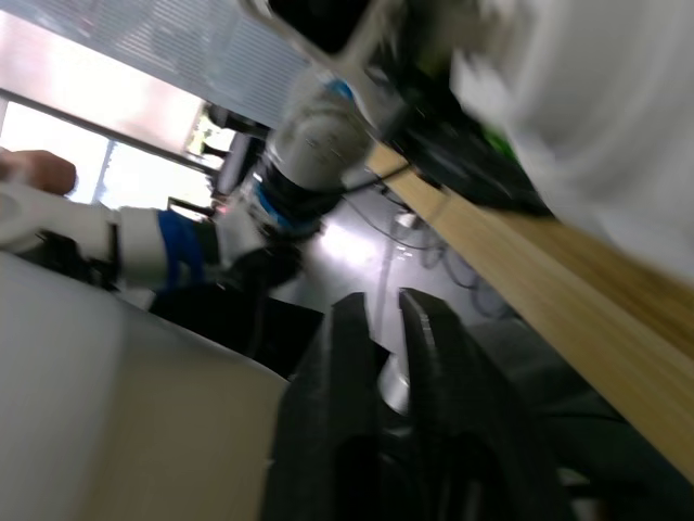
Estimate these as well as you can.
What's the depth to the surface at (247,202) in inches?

13.2

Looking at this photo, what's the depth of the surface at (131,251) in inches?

12.2

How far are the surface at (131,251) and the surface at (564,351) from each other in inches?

13.1

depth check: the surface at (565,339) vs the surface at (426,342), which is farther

surface at (565,339)

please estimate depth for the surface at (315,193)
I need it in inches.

11.6

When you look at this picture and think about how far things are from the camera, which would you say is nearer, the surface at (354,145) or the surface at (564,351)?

surface at (354,145)

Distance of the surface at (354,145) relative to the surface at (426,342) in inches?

8.3

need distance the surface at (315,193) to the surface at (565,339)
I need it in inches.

8.6

